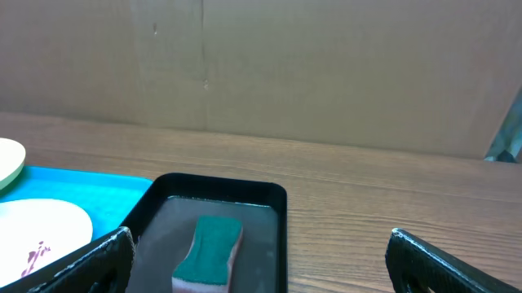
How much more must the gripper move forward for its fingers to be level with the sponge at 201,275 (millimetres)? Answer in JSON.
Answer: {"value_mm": 105}
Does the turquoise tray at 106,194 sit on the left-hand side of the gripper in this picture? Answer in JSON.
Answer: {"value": true}
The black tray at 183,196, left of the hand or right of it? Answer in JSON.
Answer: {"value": "left"}
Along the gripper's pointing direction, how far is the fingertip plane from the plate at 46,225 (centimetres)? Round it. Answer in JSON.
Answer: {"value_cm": 18}
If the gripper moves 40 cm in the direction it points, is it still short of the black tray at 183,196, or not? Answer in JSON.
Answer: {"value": false}
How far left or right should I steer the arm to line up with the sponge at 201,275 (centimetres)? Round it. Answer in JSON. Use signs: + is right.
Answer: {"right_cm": -5}
